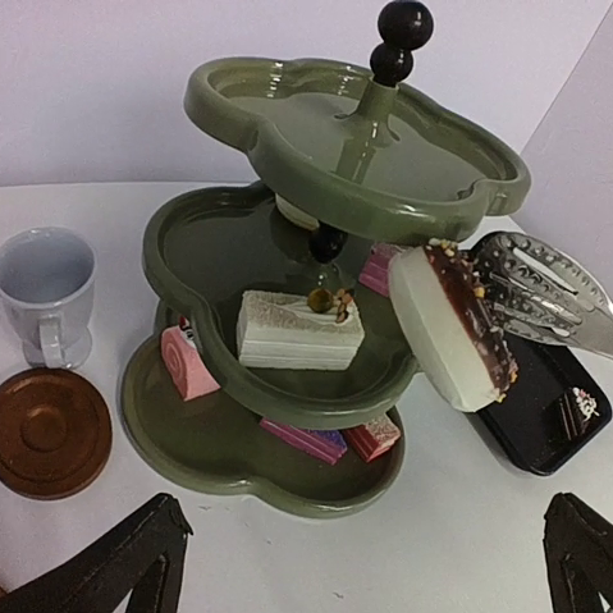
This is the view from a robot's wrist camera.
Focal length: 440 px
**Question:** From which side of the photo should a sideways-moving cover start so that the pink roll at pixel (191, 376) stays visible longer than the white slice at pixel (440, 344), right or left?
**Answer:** right

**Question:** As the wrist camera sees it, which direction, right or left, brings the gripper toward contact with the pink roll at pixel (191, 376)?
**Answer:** left

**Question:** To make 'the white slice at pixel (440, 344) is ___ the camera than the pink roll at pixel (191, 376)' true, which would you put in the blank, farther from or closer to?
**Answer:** closer to

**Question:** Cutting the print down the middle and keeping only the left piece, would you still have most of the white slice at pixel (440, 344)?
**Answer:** no

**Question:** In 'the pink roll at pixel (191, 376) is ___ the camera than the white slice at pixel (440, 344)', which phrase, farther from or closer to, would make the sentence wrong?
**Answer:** closer to

